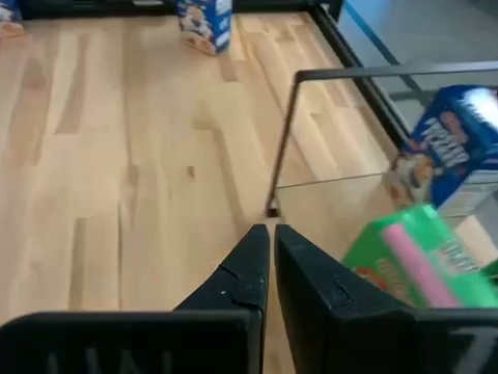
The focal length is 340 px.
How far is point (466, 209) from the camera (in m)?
0.288
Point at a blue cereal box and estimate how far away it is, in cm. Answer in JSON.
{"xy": [468, 149], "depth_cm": 24.6}
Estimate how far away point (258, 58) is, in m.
0.554
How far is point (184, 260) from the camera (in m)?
0.336
